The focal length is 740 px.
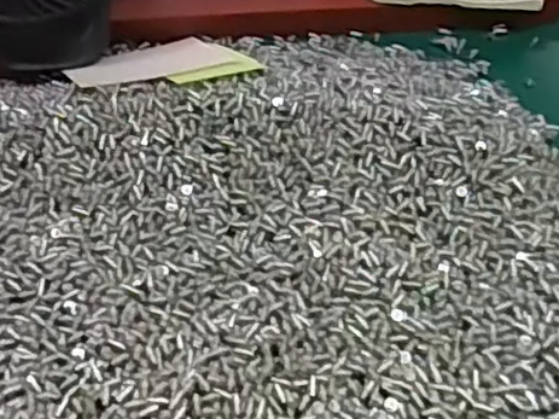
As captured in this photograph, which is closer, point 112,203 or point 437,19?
point 112,203

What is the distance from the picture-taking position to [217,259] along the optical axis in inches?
16.55

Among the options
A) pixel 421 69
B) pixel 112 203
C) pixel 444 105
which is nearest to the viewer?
pixel 112 203

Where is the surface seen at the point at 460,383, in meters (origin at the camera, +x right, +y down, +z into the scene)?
(0.085, 0.082, 0.373)

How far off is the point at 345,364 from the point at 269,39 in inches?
11.46

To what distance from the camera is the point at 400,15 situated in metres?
0.593

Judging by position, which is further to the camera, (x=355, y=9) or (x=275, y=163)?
(x=355, y=9)

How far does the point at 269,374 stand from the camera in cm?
36.7

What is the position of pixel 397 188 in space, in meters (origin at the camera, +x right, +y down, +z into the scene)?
(0.069, -0.013, 0.451)

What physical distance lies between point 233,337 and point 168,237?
0.266 feet

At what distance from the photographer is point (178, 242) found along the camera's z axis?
16.93 inches

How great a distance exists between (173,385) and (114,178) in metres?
0.141

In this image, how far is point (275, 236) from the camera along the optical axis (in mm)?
428

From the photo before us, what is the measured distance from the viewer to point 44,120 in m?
0.440

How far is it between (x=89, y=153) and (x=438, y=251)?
21.1cm

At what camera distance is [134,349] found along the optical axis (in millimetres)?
368

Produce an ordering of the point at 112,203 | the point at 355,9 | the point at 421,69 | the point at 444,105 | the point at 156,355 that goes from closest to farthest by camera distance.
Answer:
1. the point at 156,355
2. the point at 112,203
3. the point at 444,105
4. the point at 421,69
5. the point at 355,9

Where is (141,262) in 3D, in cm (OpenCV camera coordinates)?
(-7.7, 2.9, 41.3)

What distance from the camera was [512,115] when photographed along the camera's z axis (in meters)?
0.509

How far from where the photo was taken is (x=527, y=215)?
44.1 centimetres

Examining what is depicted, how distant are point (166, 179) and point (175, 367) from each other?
12.7 centimetres

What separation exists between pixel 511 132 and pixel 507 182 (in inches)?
2.08

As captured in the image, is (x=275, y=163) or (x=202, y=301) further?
(x=275, y=163)
